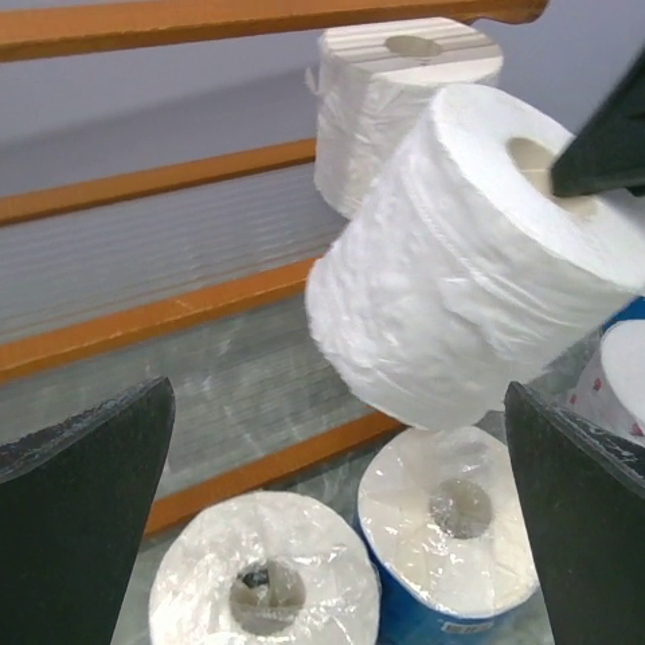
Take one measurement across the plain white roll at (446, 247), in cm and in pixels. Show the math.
True span: about 9.1 cm
Endpoints: (379, 176), (552, 359)
Apparent span = sqrt((552 - 379)^2 + (359 - 176)^2) = 252 px
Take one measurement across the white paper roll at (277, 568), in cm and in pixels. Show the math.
True span: about 10.1 cm
Endpoints: (159, 568), (371, 568)
Apparent span = 371 - 159 = 212 px
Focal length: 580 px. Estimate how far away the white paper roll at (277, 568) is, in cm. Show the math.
Depth = focal length * true span / apparent span = 580 * 10.1 / 212 = 27.6 cm
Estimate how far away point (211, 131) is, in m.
0.492
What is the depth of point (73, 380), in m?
0.462
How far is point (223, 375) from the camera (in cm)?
48.3
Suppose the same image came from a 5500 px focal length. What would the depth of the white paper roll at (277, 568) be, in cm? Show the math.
Depth = focal length * true span / apparent span = 5500 * 10.1 / 212 = 262.0 cm
